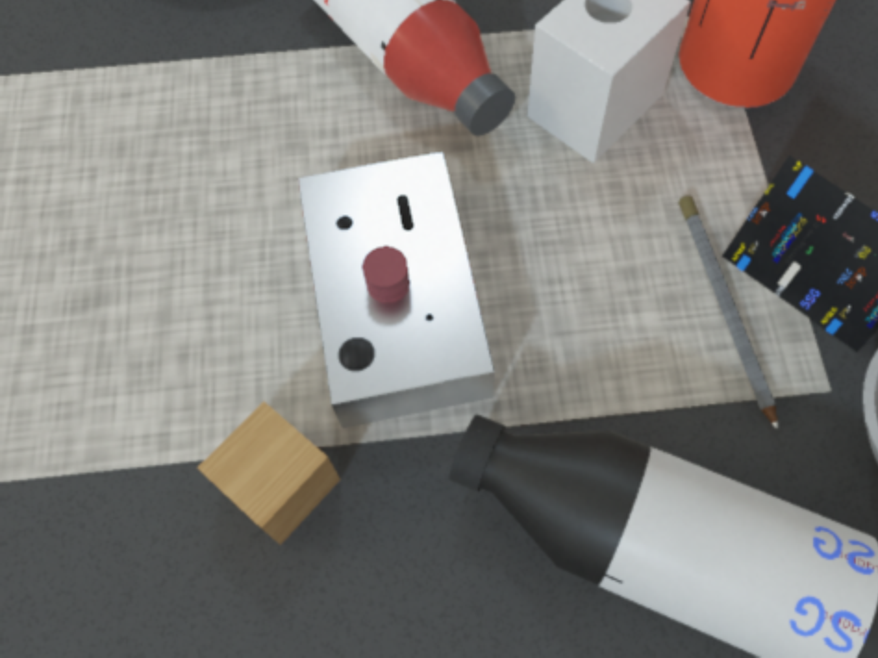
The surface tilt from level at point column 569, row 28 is 0 deg.
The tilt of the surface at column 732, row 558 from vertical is 77 deg.
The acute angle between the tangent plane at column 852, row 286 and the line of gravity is 26 deg.
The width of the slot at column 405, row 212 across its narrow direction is 0.6 centimeters.
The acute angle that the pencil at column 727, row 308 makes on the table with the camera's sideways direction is 78 deg.
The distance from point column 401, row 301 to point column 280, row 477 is 9.3 centimeters.
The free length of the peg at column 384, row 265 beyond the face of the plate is 1.7 centimeters.
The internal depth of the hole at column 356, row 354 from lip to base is 3.2 centimeters.
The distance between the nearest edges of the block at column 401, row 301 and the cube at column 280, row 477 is 1.8 centimeters.
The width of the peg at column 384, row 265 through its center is 2.1 centimeters.
